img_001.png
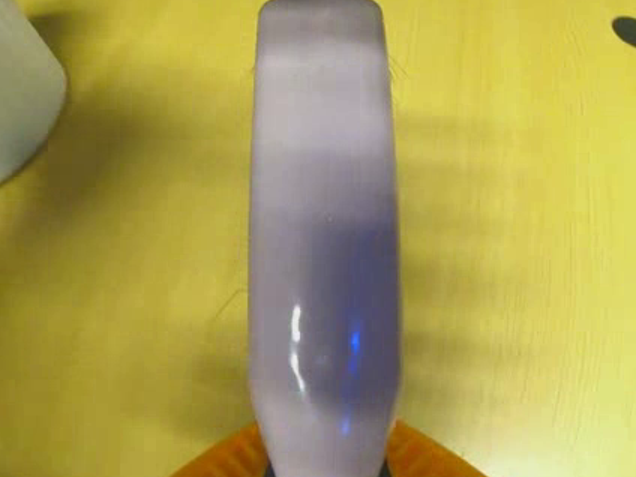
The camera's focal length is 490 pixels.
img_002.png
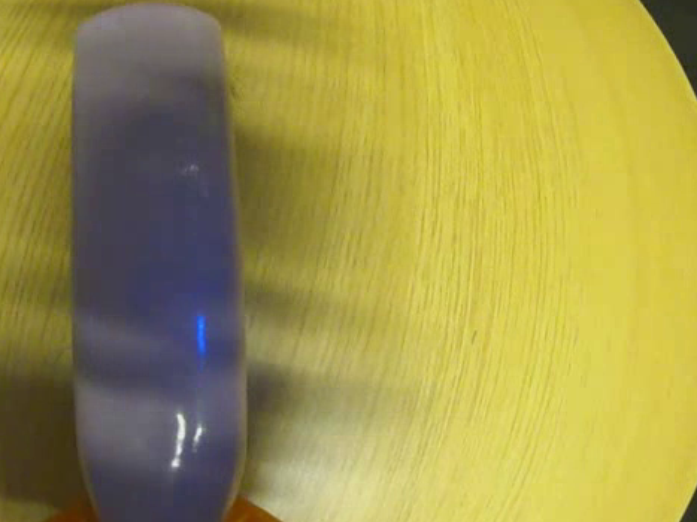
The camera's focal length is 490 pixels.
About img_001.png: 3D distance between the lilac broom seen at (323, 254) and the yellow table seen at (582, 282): 4.7in
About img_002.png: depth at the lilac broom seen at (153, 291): 3.3in
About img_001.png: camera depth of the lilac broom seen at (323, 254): 3.7in
